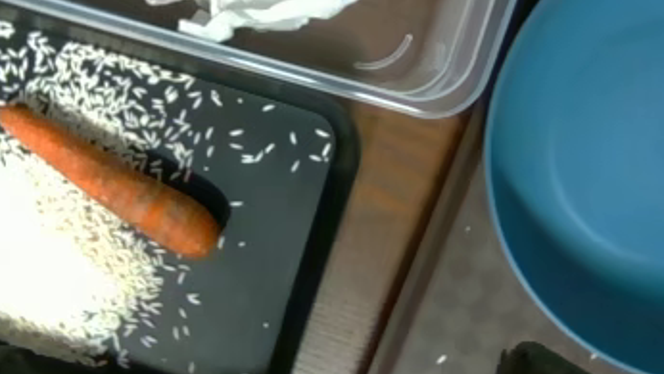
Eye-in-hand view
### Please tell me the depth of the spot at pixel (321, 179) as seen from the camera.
The depth is 31.8 cm.

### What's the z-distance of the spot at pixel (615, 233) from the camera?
32.3 cm from the camera.

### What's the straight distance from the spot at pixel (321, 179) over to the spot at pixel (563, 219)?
Roughly 12.0 cm in a straight line.

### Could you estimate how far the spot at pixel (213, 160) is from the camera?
Roughly 31.6 cm from the viewpoint.

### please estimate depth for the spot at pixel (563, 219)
The camera is 32.1 cm from the spot at pixel (563, 219).

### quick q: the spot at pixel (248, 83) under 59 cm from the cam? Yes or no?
Yes.

